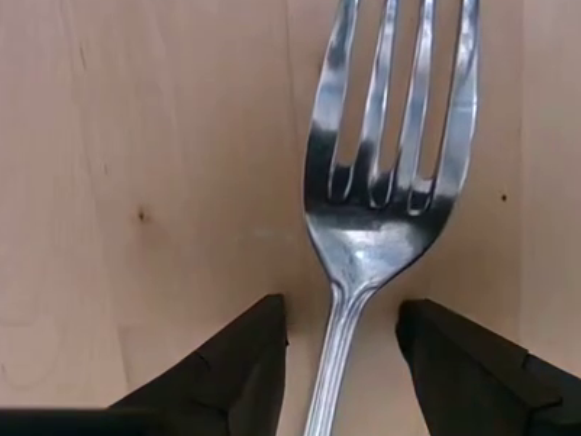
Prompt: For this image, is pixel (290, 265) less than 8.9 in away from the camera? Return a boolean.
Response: true

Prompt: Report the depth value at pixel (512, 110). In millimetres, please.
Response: ~90 mm

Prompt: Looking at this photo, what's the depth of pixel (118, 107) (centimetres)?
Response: ~9.7 cm

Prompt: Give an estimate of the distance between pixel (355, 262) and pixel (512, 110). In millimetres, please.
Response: ~43 mm

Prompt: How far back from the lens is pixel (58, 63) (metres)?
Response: ~0.096 m

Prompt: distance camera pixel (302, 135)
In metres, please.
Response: ~0.094 m

